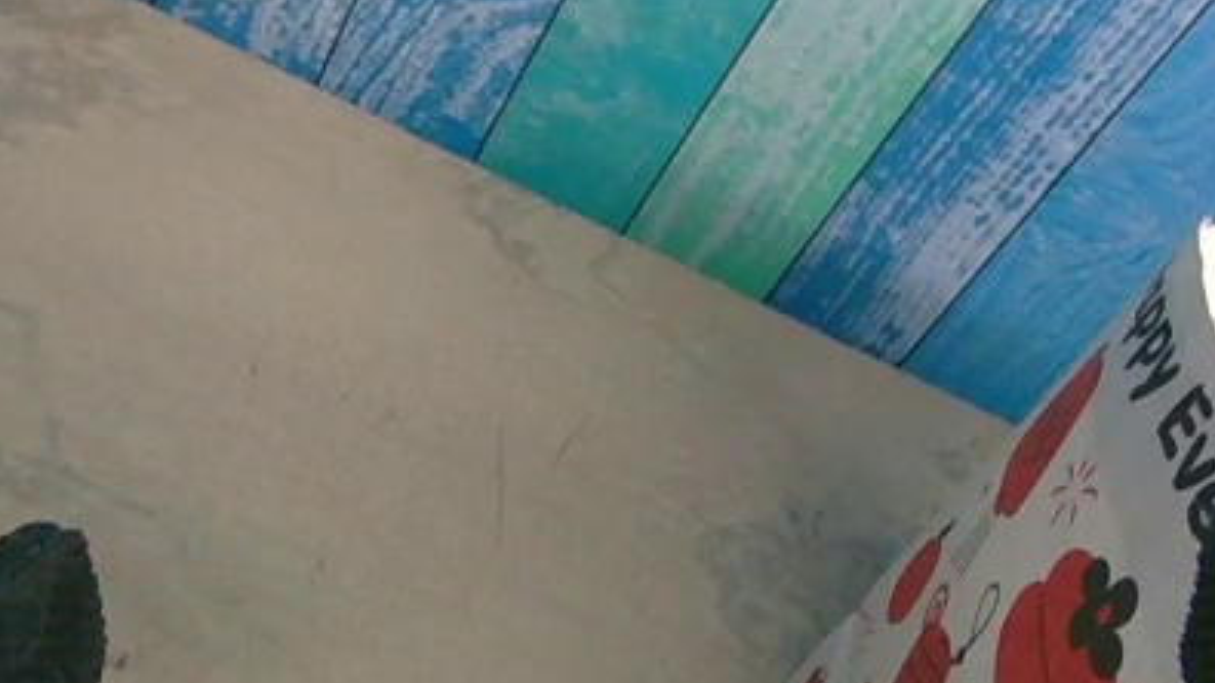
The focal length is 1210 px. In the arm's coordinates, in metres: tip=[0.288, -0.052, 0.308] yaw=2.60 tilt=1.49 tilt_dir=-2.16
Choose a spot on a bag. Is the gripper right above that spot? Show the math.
Bag: at (1093, 632)
Where the gripper would land: below the image
Error right in the image ≈ 0.181 m
Error up in the image ≈ 0.122 m
Image right, in the arm's axes = (cos(yaw), sin(yaw)) = (cos(2.60), sin(2.60)) = (-0.857, 0.516)
Image up, in the arm's axes = (-sin(yaw), cos(yaw)) = (-0.516, -0.857)
Move = error right × image right + error up × image up = 0.181 × (-0.857, 0.516) + 0.122 × (-0.516, -0.857) = (-0.218, -0.011) m
Goal = tip + move = (0.288, -0.052) + (-0.218, -0.011) = (0.070, -0.063) m
Length of the move = √((-0.218)² + (-0.011)²) = 0.218 m
Lined up (within 0.02 m)? 0.218 ≥ 0.02, so no
